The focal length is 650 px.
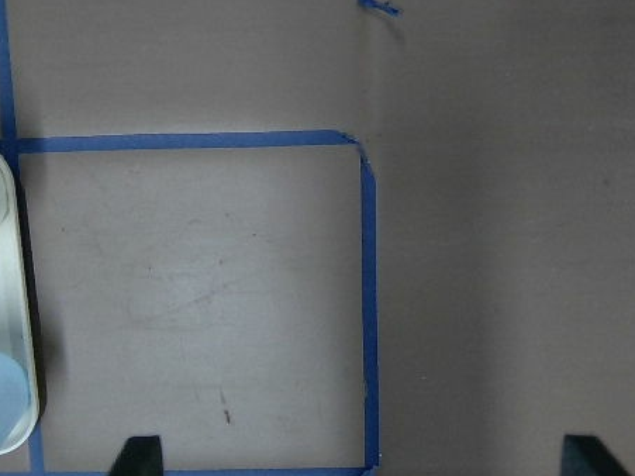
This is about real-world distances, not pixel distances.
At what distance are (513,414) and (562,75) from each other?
23.4 centimetres

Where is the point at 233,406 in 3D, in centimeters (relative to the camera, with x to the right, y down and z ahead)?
(-5.9, 11.8, 46.4)

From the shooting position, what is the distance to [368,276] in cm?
44.7

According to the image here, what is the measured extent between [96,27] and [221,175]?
12.6 centimetres

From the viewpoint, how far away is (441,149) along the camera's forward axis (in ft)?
1.416

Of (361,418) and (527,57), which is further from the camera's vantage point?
(361,418)

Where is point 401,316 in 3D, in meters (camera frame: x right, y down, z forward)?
(0.058, 0.054, 0.451)

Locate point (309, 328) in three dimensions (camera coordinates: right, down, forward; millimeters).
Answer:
(-6, 63, 454)

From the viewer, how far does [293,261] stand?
446 millimetres

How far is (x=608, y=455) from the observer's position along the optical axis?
135mm

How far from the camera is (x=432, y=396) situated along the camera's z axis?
46.1cm

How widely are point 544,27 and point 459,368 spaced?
0.770 ft

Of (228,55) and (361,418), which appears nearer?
(228,55)

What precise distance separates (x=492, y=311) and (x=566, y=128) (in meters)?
0.132

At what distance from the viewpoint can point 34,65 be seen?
16.80 inches

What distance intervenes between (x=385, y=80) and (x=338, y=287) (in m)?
0.142

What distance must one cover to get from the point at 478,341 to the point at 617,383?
10.2cm

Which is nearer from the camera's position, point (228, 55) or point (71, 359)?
point (228, 55)

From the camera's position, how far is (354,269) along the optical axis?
0.446 metres

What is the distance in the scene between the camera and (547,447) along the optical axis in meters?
0.466

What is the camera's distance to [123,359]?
460 millimetres
